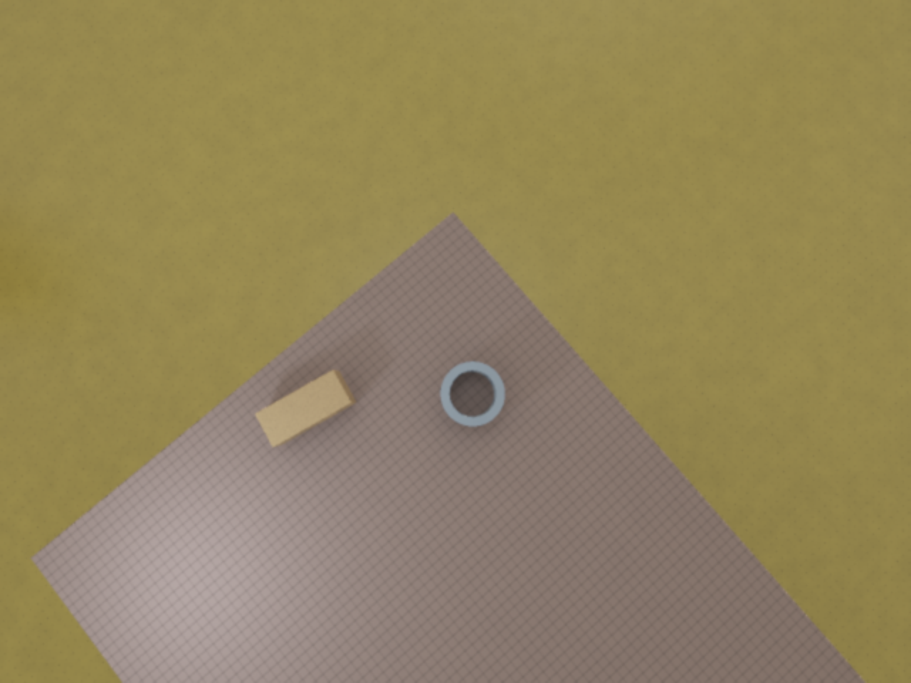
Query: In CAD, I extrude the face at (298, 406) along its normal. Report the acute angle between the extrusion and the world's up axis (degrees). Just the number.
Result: 0
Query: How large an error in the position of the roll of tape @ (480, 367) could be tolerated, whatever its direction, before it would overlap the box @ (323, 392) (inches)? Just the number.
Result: 5.7
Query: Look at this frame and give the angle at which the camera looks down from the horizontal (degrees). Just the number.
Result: 84
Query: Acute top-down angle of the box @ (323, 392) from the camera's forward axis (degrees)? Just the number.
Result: 58
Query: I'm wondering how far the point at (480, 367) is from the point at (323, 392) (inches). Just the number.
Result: 10.1
